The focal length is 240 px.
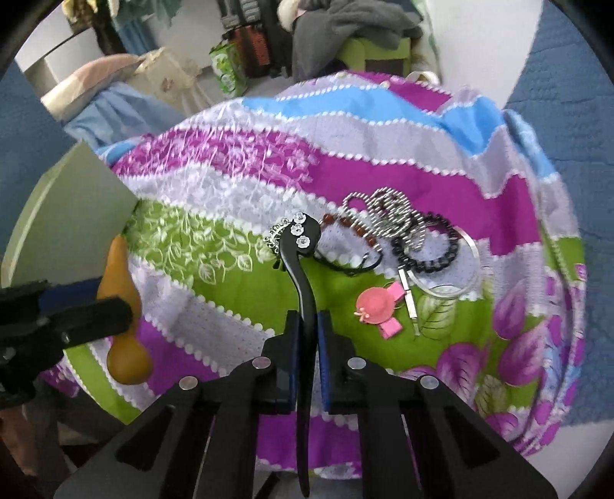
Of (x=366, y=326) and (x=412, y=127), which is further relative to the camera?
(x=412, y=127)

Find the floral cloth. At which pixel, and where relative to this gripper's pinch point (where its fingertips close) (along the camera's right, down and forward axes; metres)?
[383, 161], offset (0.072, -0.124, 0.068)

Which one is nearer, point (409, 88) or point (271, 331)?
point (271, 331)

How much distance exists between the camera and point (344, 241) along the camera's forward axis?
167 mm

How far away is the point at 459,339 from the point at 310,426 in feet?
0.364

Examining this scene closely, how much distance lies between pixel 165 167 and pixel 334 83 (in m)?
0.240

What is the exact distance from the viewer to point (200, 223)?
188 millimetres

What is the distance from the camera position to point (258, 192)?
7.72 inches

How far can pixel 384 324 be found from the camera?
0.446ft

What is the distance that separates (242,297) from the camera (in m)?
0.156

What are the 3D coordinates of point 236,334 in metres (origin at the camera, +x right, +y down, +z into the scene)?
(-0.045, 0.051, 0.144)

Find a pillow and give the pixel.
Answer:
(88, 77)

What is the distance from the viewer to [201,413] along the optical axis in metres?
0.060

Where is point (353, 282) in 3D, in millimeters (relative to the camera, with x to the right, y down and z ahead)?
(32, 17, 153)

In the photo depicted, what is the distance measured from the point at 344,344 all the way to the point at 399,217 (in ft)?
0.362

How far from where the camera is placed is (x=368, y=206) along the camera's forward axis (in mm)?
178

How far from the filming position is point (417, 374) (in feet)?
0.400

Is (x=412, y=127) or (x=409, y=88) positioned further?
(x=409, y=88)
